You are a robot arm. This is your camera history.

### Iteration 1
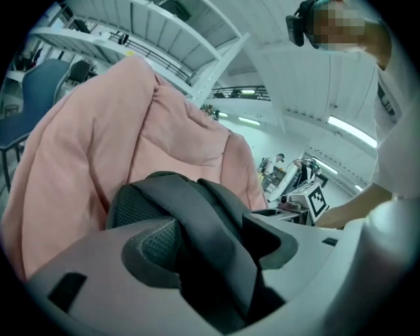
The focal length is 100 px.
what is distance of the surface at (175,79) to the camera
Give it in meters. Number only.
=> 0.558

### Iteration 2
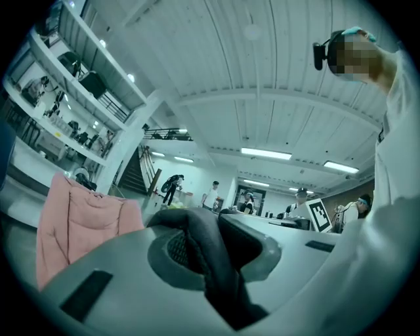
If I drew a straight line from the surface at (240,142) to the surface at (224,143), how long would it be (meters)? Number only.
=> 0.530
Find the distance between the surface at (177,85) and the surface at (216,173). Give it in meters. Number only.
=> 3.571
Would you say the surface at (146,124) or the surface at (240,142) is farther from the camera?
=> surface at (146,124)
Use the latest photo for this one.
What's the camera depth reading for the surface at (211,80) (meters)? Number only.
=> 1.430
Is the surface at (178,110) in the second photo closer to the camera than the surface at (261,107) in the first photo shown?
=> yep
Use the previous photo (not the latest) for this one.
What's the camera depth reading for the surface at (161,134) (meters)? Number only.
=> 0.251
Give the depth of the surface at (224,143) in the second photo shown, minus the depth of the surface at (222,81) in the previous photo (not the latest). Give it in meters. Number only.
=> -1.725
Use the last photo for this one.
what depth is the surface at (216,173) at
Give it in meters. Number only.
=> 4.466
